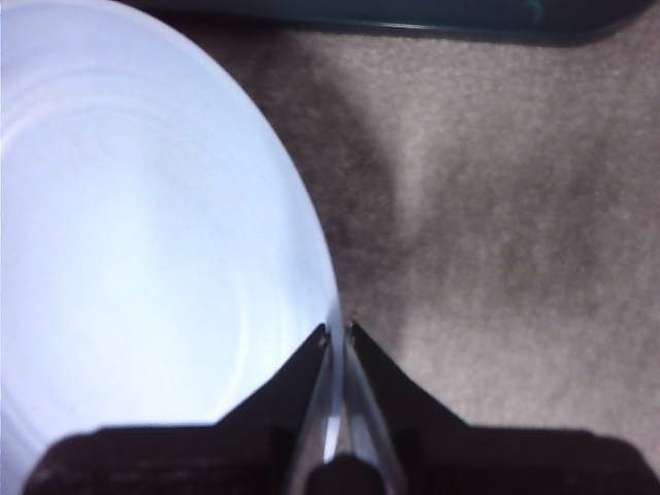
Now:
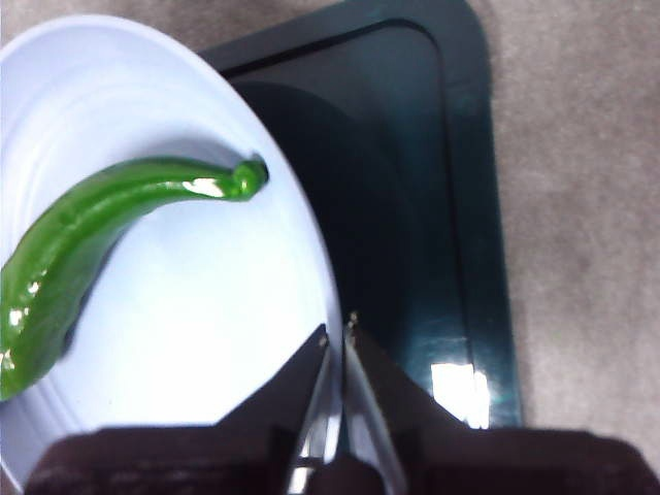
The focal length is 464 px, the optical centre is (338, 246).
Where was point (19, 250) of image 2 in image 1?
out of view
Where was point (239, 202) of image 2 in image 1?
out of view
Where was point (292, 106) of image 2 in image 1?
out of view
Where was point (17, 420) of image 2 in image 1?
out of view
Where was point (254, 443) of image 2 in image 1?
on the gripper
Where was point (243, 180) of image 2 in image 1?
out of view
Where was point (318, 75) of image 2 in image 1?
out of view
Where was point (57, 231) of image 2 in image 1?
out of view
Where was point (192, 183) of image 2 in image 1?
out of view
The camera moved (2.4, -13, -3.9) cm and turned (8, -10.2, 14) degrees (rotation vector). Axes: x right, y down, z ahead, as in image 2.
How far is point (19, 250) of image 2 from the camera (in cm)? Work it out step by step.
Same point in image 1: out of view, so can't triangulate
Depth by eye ≈ 17.2 cm
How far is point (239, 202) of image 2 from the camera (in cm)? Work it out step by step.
Same point in image 1: out of view, so can't triangulate
Depth by eye ≈ 14.7 cm
